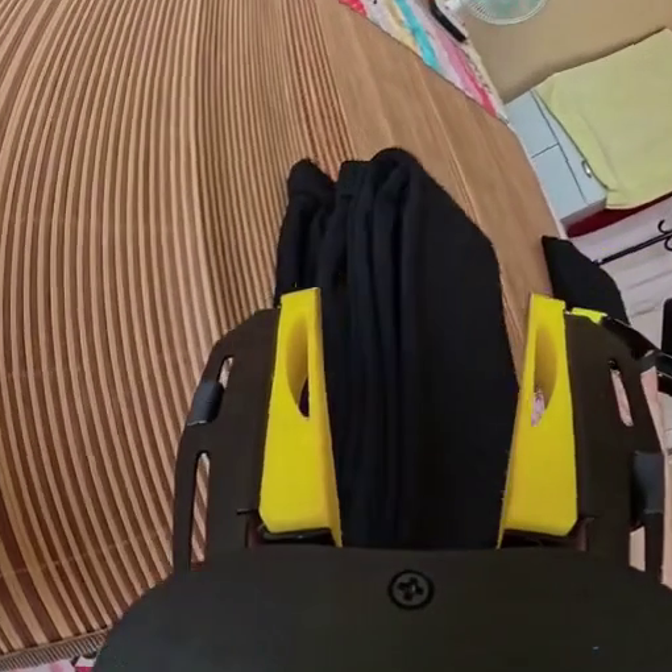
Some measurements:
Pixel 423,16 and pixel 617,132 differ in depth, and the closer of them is pixel 423,16.
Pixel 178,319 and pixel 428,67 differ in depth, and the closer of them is pixel 178,319.
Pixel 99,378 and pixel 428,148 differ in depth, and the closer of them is pixel 99,378.
